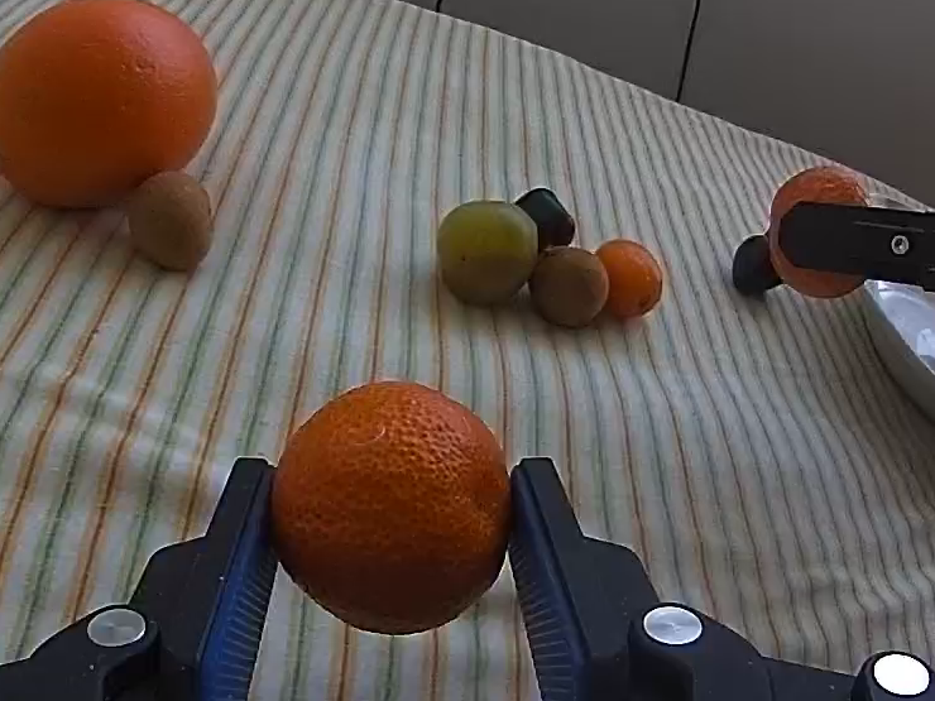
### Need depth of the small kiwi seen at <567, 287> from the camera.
24 cm.

